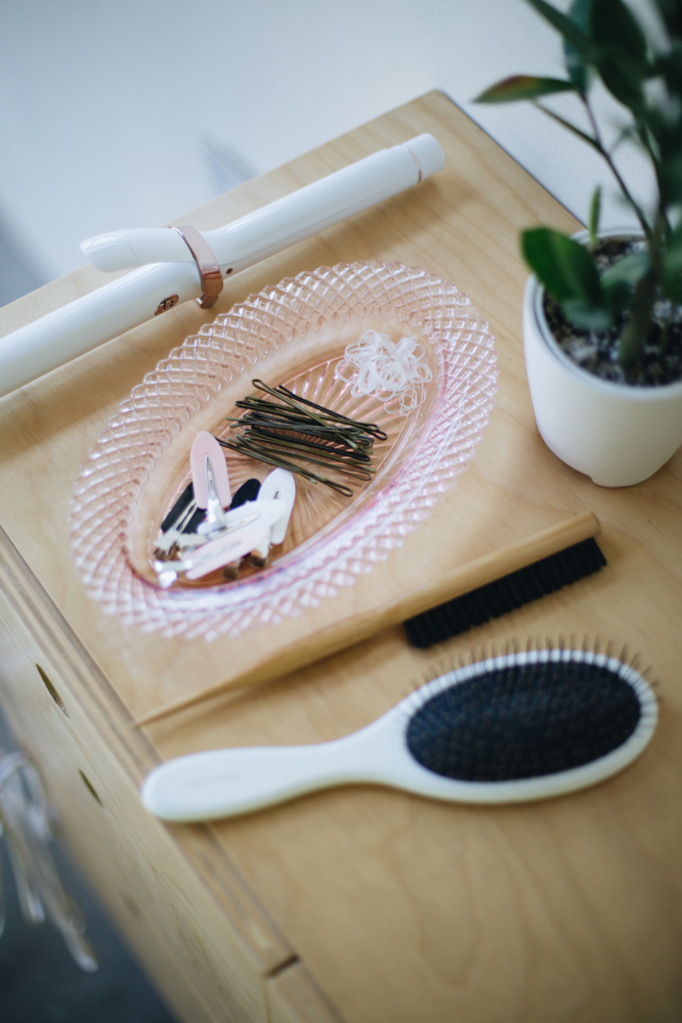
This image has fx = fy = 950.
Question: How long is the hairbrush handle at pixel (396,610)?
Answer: 228 mm.

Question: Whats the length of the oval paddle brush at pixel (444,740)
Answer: 214 mm.

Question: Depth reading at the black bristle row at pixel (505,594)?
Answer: 438 mm.

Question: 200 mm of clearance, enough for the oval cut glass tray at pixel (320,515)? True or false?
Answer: True.

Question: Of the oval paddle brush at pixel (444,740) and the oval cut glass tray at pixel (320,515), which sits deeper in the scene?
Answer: The oval cut glass tray.

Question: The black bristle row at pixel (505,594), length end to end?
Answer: 96 mm.

